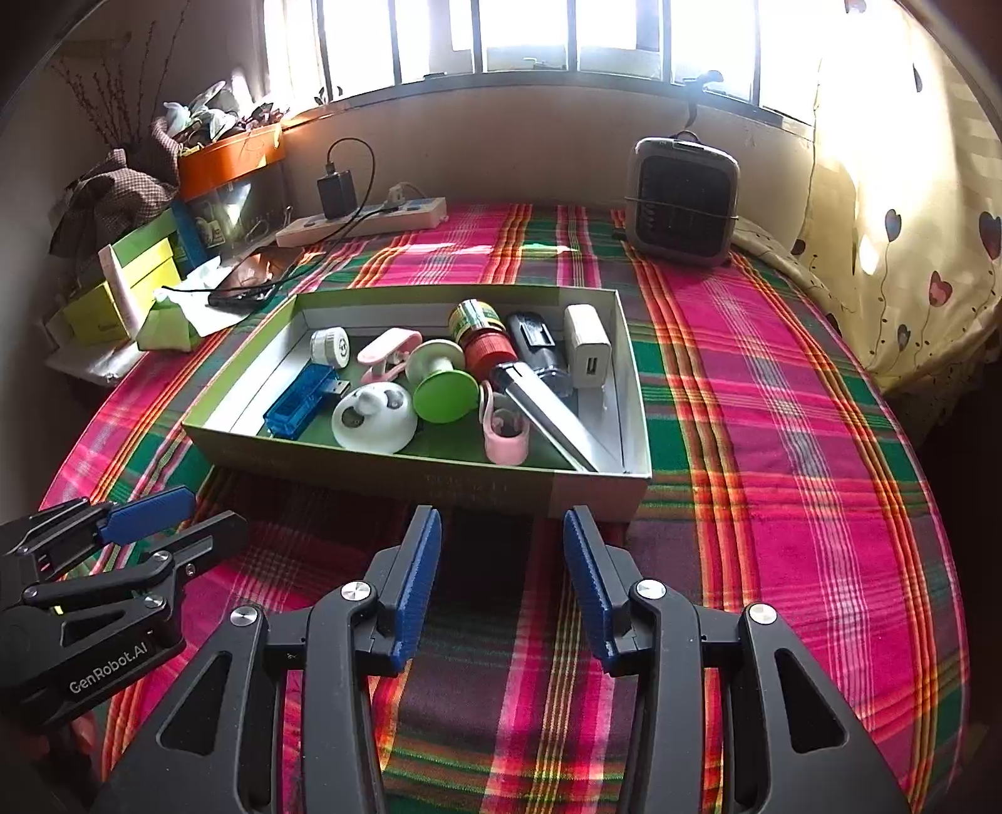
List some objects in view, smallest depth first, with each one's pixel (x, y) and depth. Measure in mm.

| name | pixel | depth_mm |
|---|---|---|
| green cardboard box | [448, 465] | 141 |
| pink plastic clip | [506, 431] | 178 |
| white round plastic object | [381, 417] | 182 |
| white USB charger | [588, 345] | 194 |
| pink plastic clip | [386, 357] | 208 |
| black plastic device | [533, 342] | 211 |
| white round plastic object | [330, 347] | 222 |
| gray portable heater | [682, 196] | 299 |
| smartphone | [252, 283] | 338 |
| white power strip | [424, 213] | 427 |
| black plastic device | [336, 190] | 427 |

